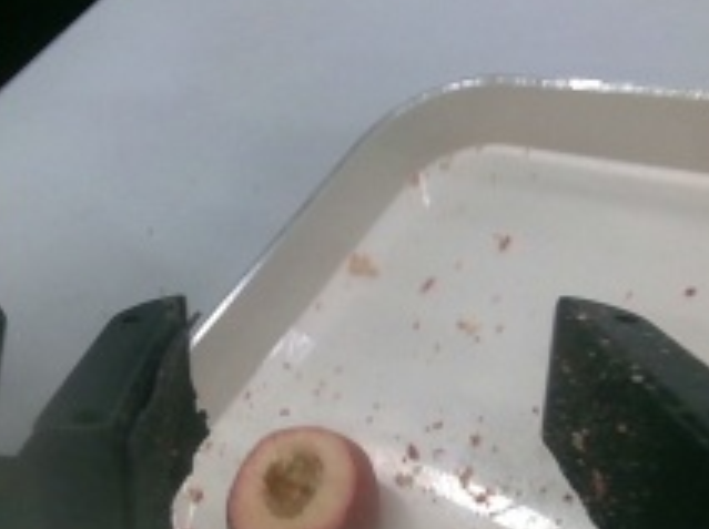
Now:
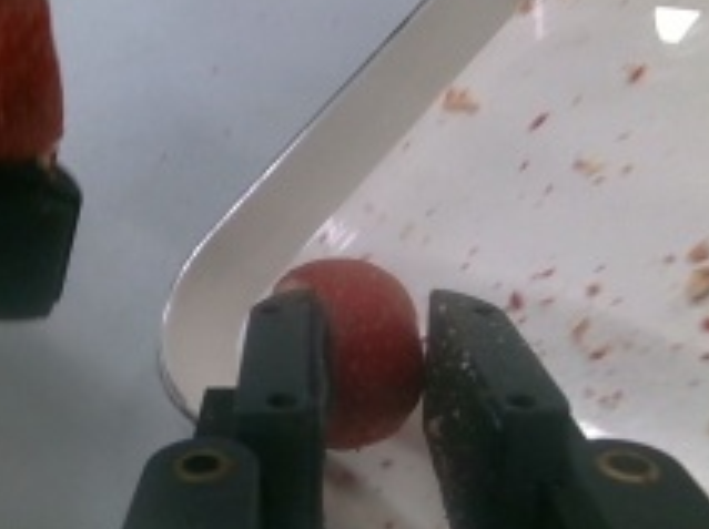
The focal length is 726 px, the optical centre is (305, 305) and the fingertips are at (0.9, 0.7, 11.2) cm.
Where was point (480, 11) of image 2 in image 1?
[377, 183]
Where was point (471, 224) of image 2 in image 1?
[373, 380]
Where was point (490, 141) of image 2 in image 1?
[388, 303]
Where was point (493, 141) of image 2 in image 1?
[391, 303]
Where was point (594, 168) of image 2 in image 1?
[472, 328]
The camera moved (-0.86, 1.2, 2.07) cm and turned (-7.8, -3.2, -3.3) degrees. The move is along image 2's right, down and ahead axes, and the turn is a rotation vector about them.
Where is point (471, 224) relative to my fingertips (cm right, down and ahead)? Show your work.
Same point in image 1: (373, 380)
Lens distortion: small
Without the rotation = (373, 380) rotated by (7.8, 3.2, 3.3) degrees = (412, 286)
Parallax in y = 286 - 224 = 62 px
Pixels from centre = 286 - 305 = -19 px
Depth = (focal length * move down - pixels from centre * move ahead) / parallax = (726 * 1.2 - (-19) * 2.07) / 62 = (871.2 - (-39.33)) / 62 = 910.53 / 62 = 14.7 cm
Right of the camera = (x - centre x) * depth / focal length = (471 - 305) * 14.7 / 726 = 3.4 cm
Down from the camera = (y - centre y) * depth / focal length = (224 - 305) * 14.7 / 726 = -1.6 cm
Offset = (right, down, depth) - fingertips = (3.4, -1.6, 14.7) - (0.9, 0.7, 11.2) = (2.5, -2.3, 3.5) cm
Is that point where the fingertips would close? no
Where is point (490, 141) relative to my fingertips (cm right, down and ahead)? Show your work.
Same point in image 1: (388, 303)
Lens distortion: small
Without the rotation = (388, 303) rotated by (7.8, 3.2, 3.3) degrees = (433, 209)
Parallax in y = 209 - 141 = 68 px
Pixels from centre = 209 - 305 = -96 px
Depth = (focal length * move down - pixels from centre * move ahead) / parallax = (726 * 1.2 - (-96) * 2.07) / 68 = (871.2 - (-198.72)) / 68 = 1069.92 / 68 = 15.7 cm
Right of the camera = (x - centre x) * depth / focal length = (490 - 305) * 15.7 / 726 = 4.0 cm
Down from the camera = (y - centre y) * depth / focal length = (141 - 305) * 15.7 / 726 = -3.5 cm
Offset = (right, down, depth) - fingertips = (4.0, -3.5, 15.7) - (0.9, 0.7, 11.2) = (3.1, -4.2, 4.5) cm
Is that point where the fingertips would close? no
